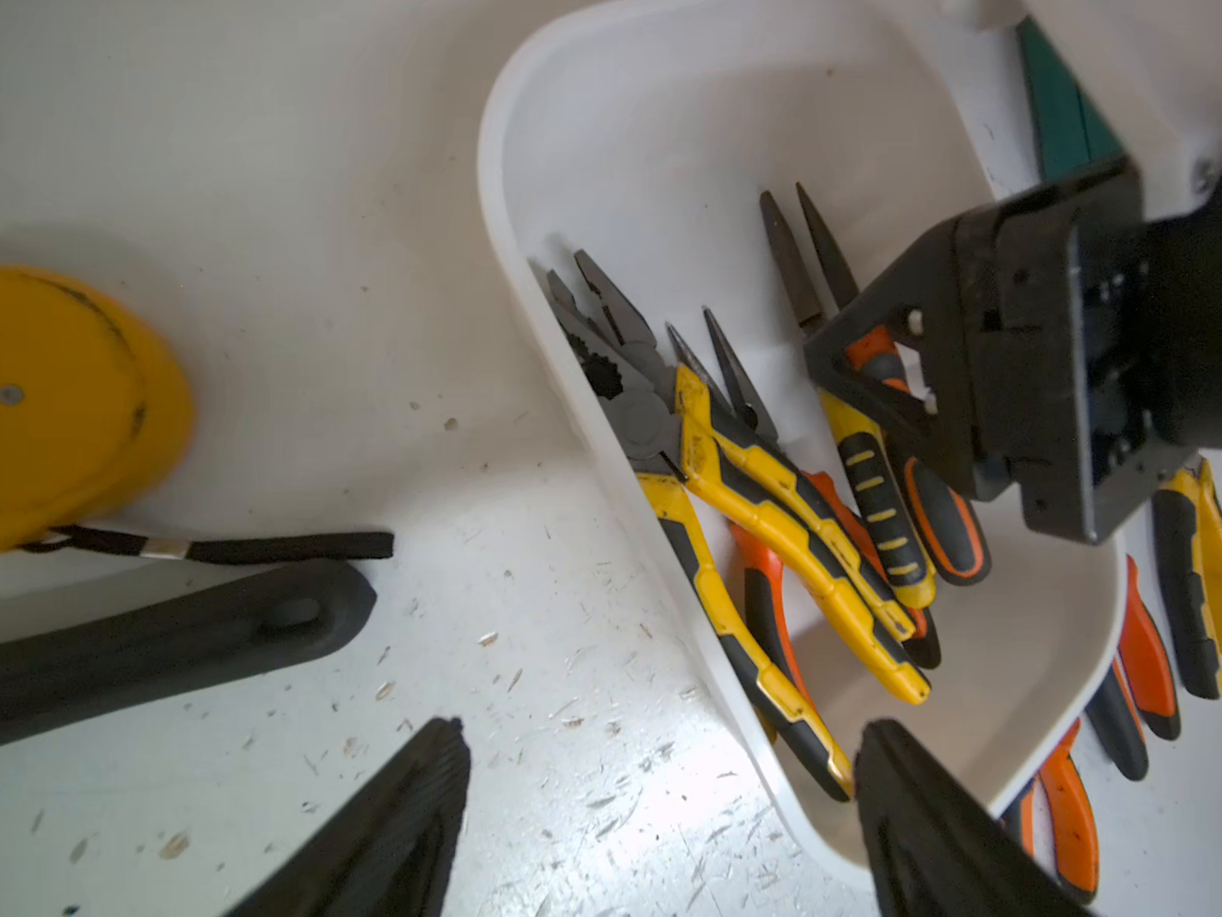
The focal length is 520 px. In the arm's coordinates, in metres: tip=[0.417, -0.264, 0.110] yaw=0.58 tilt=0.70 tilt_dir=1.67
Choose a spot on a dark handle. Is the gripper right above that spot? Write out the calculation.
Dark handle: pixel (126, 662)
Spot straight below the gripper: (571, 641)
Error right in the image ~ -0.114 m
Error up in the image ~ 0.007 m (as if seen from straight overhead; perspective puts the point's pixel below the landing spot)
Image right, in the arm's axes = (cos(yaw), sin(yaw)) = (cos(0.58), sin(0.58)) = (0.836, 0.548)
Image up, in the arm's axes = (-sin(yaw), cos(yaw)) = (-0.548, 0.836)
Move = error right * image right + error up * image up = -0.114 * (0.836, 0.548) + 0.007 * (-0.548, 0.836) = (-0.099, -0.057) m
Goal = tip + move = (0.417, -0.264) + (-0.099, -0.057) = (0.318, -0.321) m
Distance to move = sqrt((-0.099)**2 + (-0.057)**2) = 0.114 m
Lined up (within 0.02 m)? 0.114 >= 0.02, so no
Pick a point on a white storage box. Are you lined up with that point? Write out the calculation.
White storage box: pixel (664, 107)
Spot straight below the gripper: (571, 641)
Error right in the image ~ 0.024 m
Error up in the image ~ 0.175 m
Image right, in the arm's axes = (cos(yaw), sin(yaw)) = (cos(0.58), sin(0.58)) = (0.836, 0.548)
Image up, in the arm's axes = (-sin(yaw), cos(yaw)) = (-0.548, 0.836)
Move = error right * image right + error up * image up = 0.024 * (0.836, 0.548) + 0.175 * (-0.548, 0.836) = (-0.076, 0.159) m
Goal = tip + move = (0.417, -0.264) + (-0.076, 0.159) = (0.341, -0.105) m
Distance to move = sqrt((-0.076)**2 + 0.159**2) = 0.176 m
Lined up (within 0.02 m)? 0.176 >= 0.02, so no
